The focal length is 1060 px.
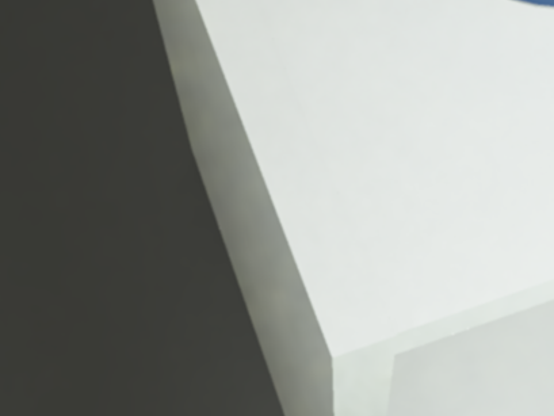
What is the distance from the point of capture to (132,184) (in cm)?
58.3

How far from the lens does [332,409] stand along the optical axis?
9.73 inches

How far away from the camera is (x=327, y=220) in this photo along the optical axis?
0.726ft

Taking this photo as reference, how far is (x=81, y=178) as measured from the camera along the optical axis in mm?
587

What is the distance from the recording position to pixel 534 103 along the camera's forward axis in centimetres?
23.1

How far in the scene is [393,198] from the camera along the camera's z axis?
0.732ft
